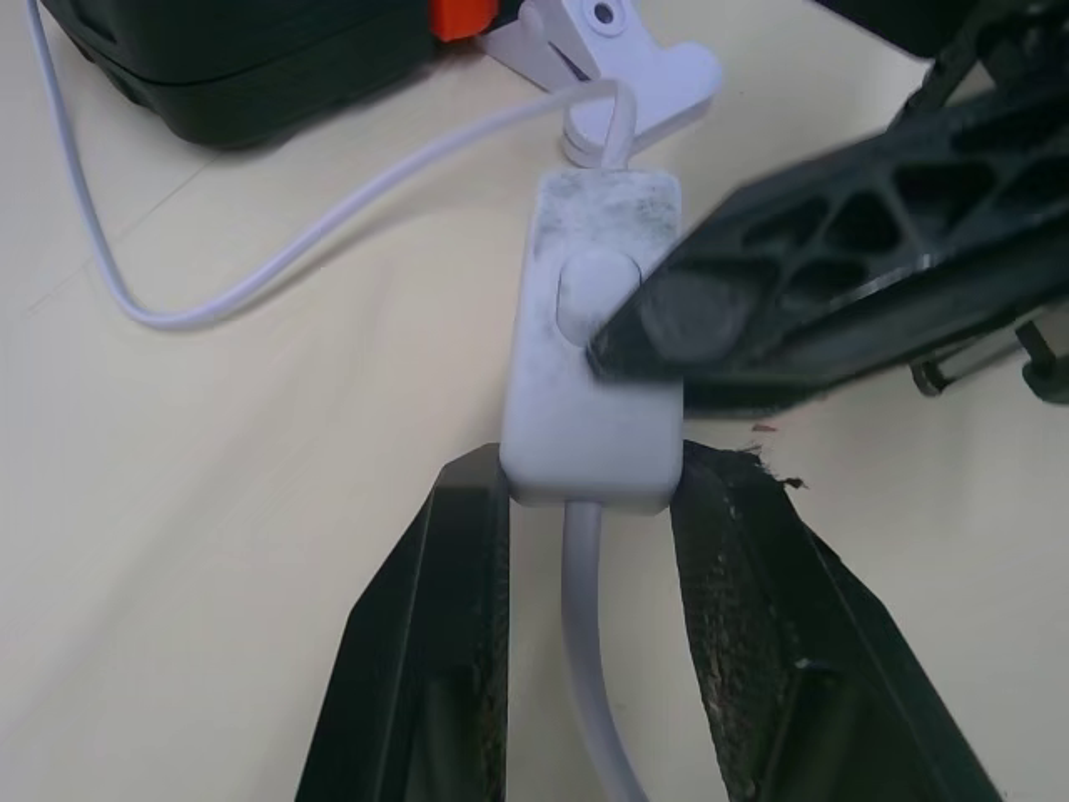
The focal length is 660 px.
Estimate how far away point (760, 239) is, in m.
0.08
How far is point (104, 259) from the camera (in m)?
0.21
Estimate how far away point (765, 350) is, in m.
0.08
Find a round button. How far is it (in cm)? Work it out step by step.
Pixel: (598, 276)
Endpoints: (558, 322), (621, 253)
Span in pixels = √((621 − 558)² + (322 − 253)²) = 93 px
Physical span ≈ 1.3 cm
Distance from the camera = focal length × physical span ÷ span in pixels = 660 × 1.3 ÷ 93 = 9.2 cm
